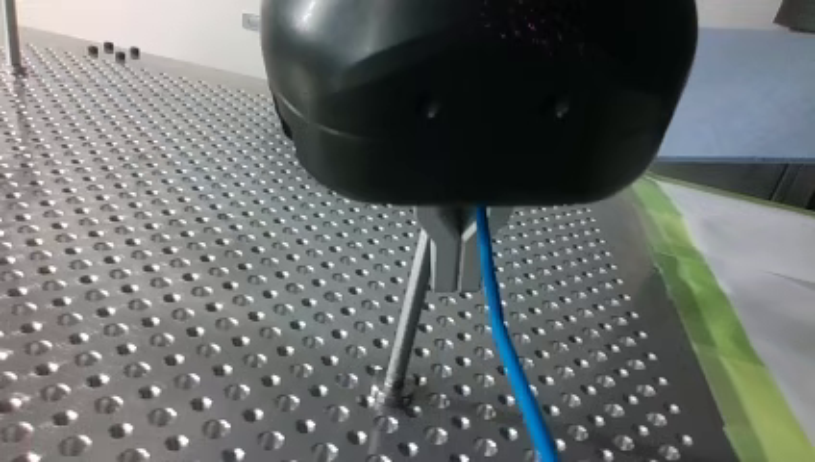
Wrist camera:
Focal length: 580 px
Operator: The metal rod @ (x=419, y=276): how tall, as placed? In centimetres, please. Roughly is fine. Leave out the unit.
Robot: 7
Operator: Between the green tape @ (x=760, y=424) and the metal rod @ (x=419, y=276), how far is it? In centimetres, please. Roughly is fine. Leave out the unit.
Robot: 19
